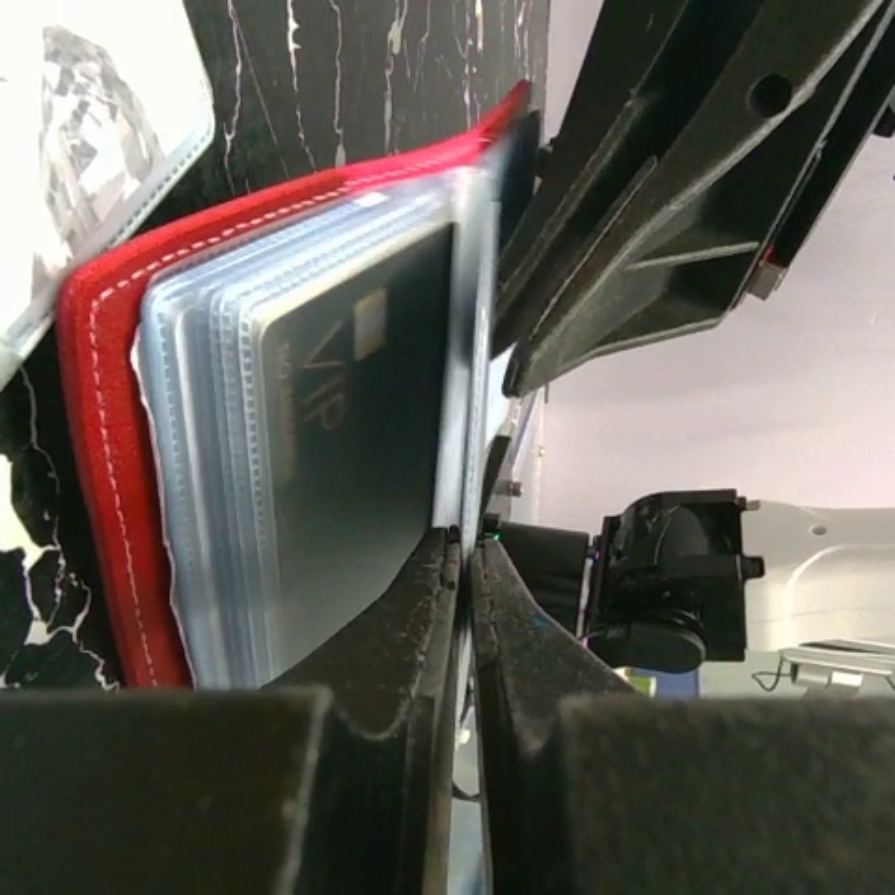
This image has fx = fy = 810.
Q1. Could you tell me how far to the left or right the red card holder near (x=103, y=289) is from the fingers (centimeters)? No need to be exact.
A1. 4 centimeters left

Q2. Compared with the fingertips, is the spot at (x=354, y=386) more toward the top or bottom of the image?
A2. top

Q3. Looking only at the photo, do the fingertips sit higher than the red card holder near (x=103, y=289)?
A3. no

